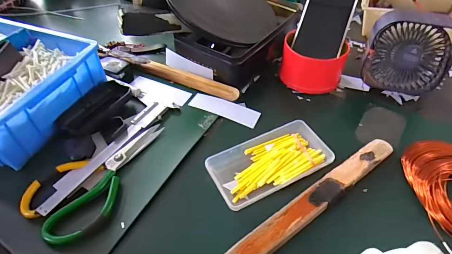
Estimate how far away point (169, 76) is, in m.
0.51
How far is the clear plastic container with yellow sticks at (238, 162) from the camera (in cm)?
38.9
